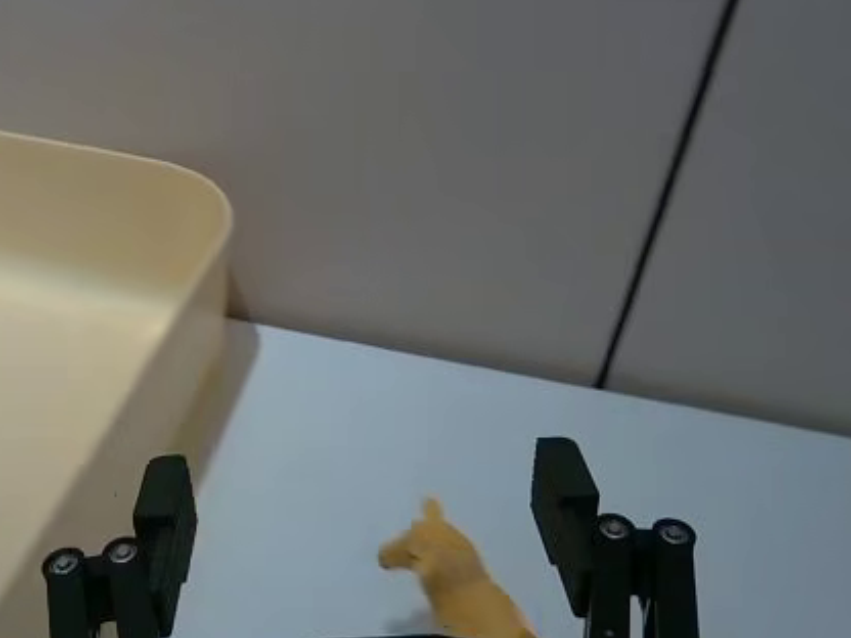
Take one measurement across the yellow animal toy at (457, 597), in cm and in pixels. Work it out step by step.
Real size ≈ 2.3 cm
Edges: (431, 618), (489, 572)
Size in pixels = √((489 - 431)² + (618 - 572)²) = 74 px
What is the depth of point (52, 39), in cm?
33.1
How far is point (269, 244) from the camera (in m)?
0.369
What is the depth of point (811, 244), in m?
0.298
